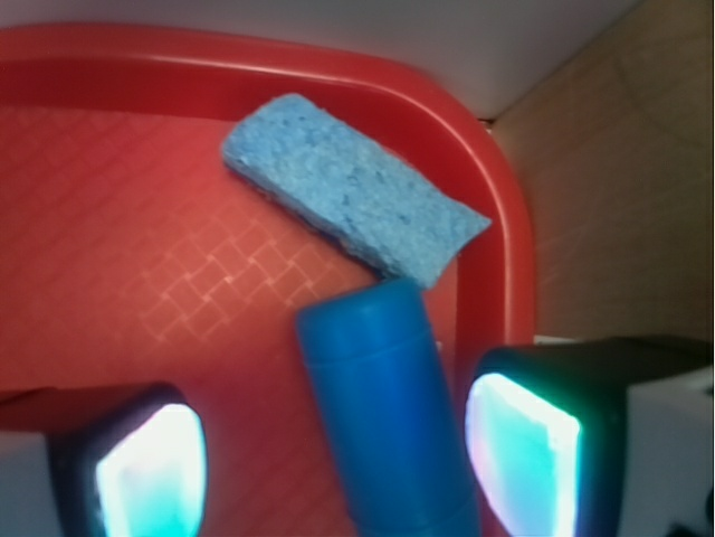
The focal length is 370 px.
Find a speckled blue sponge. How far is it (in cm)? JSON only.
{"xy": [321, 168], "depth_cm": 9.3}
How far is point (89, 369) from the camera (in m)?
0.097
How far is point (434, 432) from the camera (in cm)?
8.3
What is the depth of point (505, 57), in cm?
10.1
